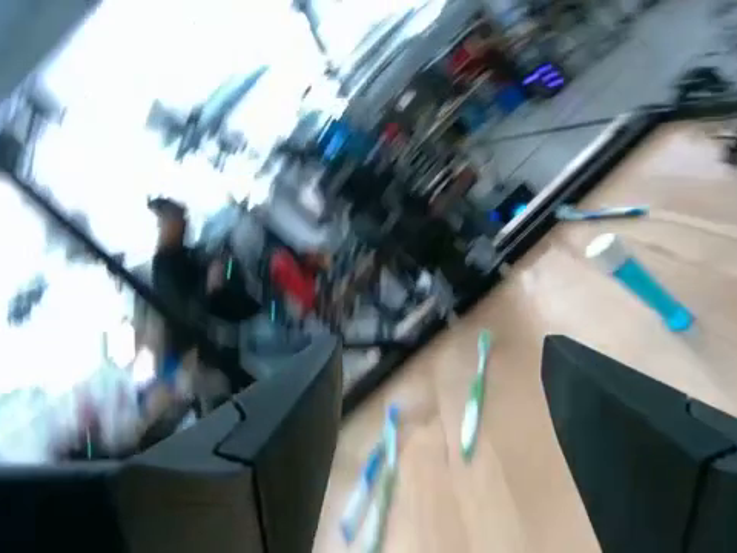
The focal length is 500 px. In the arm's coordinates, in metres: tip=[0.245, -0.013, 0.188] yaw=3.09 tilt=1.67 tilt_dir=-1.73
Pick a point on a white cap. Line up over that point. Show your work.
White cap: at (607, 252)
Going straight down, the gripper lands: below the image
Gap right in the image ~ 0.081 m
Gap up in the image ~ 0.257 m
Image right, in the arm's axes = (cos(yaw), sin(yaw)) = (cos(3.09), sin(3.09)) = (-0.999, 0.052)
Image up, in the arm's axes = (-sin(yaw), cos(yaw)) = (-0.052, -0.999)
Move = gap right * image right + gap up * image up = 0.081 * (-0.999, 0.052) + 0.257 * (-0.052, -0.999) = (-0.094, -0.253) m
New position = tip + move = (0.245, -0.013) + (-0.094, -0.253) = (0.151, -0.266) m
Length of the move = sqrt((-0.094)**2 + (-0.253)**2) = 0.270 m
Lined up before moving (within 0.02 m)? 0.270 >= 0.02, so no
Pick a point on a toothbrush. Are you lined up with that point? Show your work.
Toothbrush: at (476, 394)
Going straight down, the gripper lands: below the image
Gap right in the image ~ -0.096 m
Gap up in the image ~ 0.393 m
Image right, in the arm's axes = (cos(yaw), sin(yaw)) = (cos(3.09), sin(3.09)) = (-0.999, 0.052)
Image up, in the arm's axes = (-sin(yaw), cos(yaw)) = (-0.052, -0.999)
Move = gap right * image right + gap up * image up = -0.096 * (-0.999, 0.052) + 0.393 * (-0.052, -0.999) = (0.075, -0.398) m
New position = tip + move = (0.245, -0.013) + (0.075, -0.398) = (0.320, -0.411) m
Length of the move = sqrt(0.075**2 + (-0.398)**2) = 0.405 m
Lined up (within 0.02 m)? 0.405 >= 0.02, so no
